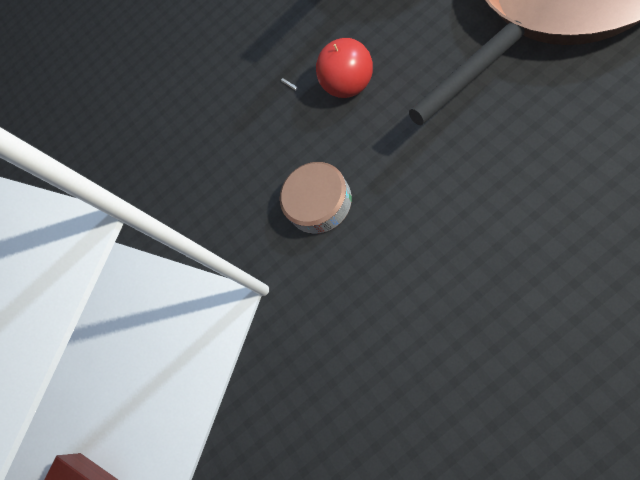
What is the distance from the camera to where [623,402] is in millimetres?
433

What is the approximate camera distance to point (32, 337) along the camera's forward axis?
344mm

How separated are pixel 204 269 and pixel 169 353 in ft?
0.372

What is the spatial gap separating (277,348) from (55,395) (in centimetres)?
31.6

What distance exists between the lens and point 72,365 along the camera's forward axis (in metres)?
0.631

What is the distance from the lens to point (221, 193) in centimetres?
65.5

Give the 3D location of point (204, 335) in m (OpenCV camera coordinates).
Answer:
(-0.142, 0.118, 0.584)

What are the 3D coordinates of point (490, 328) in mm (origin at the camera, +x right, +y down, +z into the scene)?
(176, 91, 489)

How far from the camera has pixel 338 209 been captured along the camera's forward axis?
554mm

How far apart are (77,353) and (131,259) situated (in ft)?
0.466

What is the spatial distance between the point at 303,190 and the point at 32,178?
509mm

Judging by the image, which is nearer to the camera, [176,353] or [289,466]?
[289,466]

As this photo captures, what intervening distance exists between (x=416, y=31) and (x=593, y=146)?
0.908ft

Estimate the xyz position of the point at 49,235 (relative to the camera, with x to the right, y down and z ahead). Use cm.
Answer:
(-21.3, -0.4, 37.3)

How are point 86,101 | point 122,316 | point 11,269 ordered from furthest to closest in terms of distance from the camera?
point 86,101 → point 122,316 → point 11,269

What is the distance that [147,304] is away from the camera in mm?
626

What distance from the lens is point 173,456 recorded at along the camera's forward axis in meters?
0.545

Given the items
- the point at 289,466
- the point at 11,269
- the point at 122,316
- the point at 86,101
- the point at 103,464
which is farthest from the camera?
the point at 86,101

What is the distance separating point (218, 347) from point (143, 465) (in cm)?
15.8

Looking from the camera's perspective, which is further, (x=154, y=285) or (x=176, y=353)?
(x=154, y=285)

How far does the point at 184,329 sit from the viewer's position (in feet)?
1.954

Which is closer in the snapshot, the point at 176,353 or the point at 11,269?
the point at 11,269

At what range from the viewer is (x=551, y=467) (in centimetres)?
43.3
